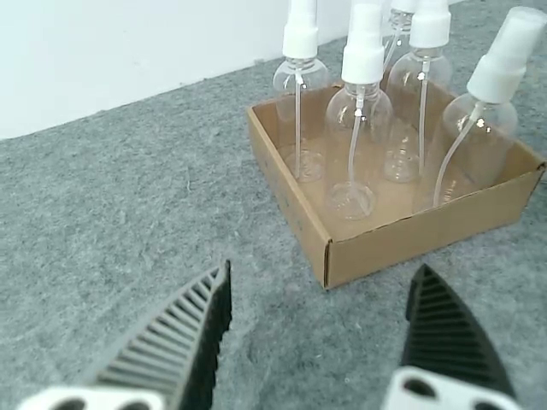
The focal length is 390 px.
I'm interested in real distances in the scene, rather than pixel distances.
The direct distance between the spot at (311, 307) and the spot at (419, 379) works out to 16 centimetres.
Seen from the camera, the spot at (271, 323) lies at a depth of 22 centimetres.
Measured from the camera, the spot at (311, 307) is 23 centimetres away.
